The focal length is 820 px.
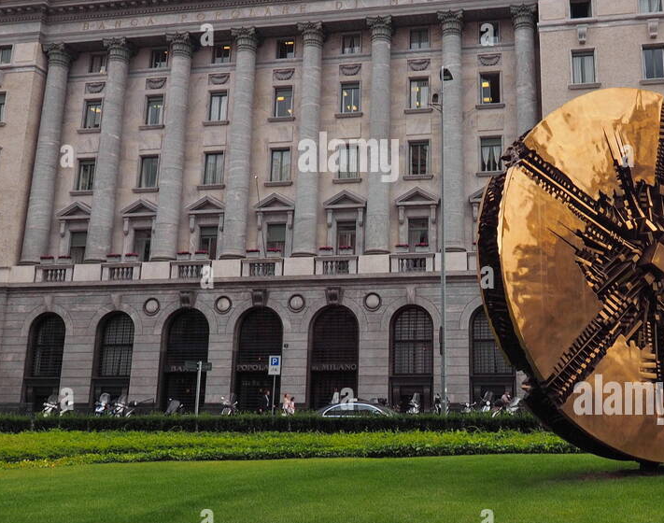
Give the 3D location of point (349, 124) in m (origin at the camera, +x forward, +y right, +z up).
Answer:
(49.16, 1.08, 8.29)

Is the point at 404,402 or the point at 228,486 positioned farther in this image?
the point at 404,402

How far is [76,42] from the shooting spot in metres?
53.0

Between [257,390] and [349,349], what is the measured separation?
5755 mm

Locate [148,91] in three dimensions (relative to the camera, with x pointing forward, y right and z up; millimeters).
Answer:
(52512, -11852, 11008)

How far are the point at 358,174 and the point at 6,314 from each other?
73.7ft

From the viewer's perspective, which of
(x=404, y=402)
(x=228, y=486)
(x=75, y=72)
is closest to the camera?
(x=228, y=486)

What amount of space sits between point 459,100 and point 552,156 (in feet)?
115

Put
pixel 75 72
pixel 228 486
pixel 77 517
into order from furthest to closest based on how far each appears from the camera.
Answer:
pixel 75 72, pixel 228 486, pixel 77 517

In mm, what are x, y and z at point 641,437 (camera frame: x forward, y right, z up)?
(13211, 4922, -2786)

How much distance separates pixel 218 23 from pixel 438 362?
25155 millimetres

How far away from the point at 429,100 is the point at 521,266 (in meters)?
37.3

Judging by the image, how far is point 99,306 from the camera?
48263 mm

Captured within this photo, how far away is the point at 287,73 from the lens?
5080 centimetres

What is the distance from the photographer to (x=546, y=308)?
1250 cm

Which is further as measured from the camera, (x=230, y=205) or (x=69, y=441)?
(x=230, y=205)

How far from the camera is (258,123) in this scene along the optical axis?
166ft

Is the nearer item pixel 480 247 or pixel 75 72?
pixel 480 247

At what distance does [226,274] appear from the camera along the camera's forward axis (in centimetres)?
4709

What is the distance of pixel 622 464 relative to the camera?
15.6 m

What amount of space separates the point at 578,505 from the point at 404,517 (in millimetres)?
2390

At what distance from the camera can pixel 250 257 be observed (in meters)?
47.2

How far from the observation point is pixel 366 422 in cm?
2882
